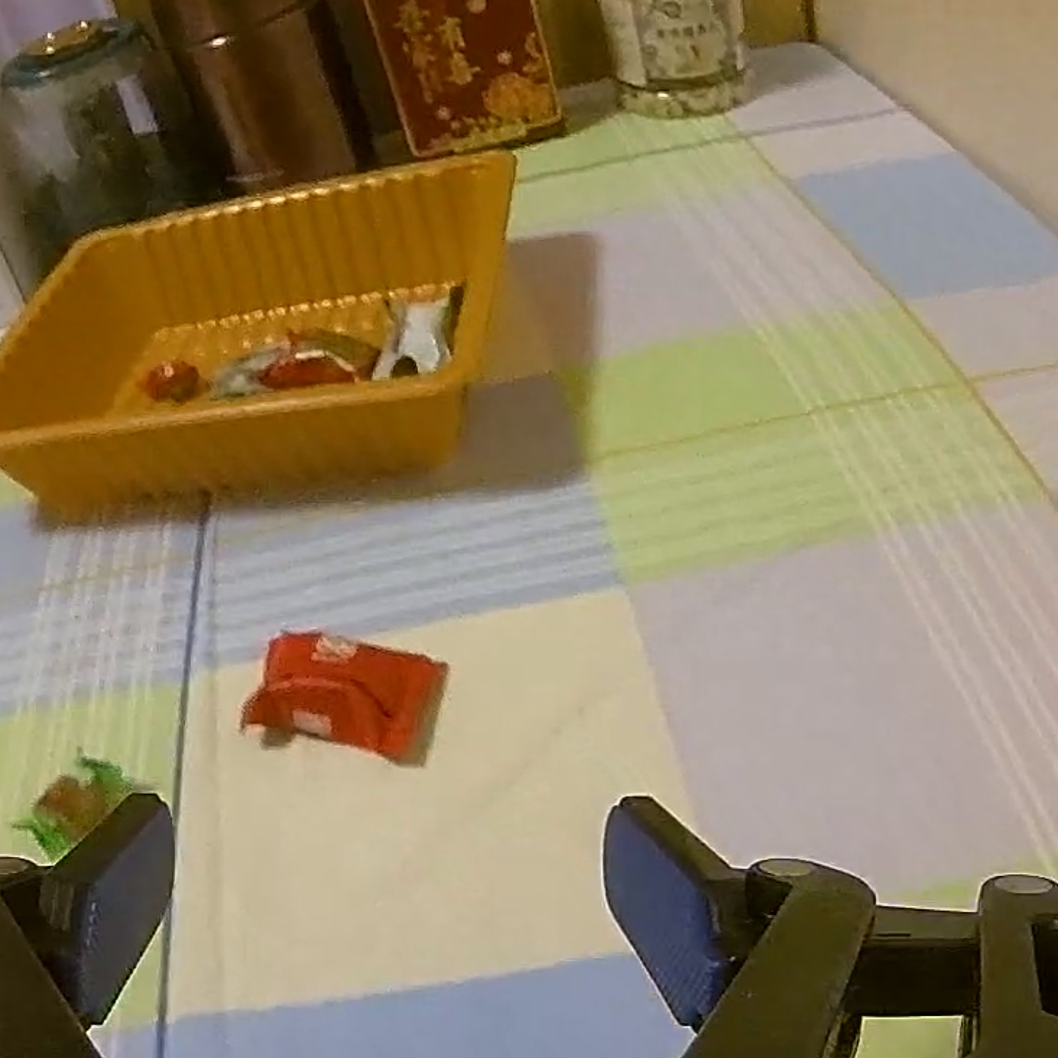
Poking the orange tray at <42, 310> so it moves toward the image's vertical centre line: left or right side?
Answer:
left
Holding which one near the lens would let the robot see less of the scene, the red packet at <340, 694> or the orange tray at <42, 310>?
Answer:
the orange tray
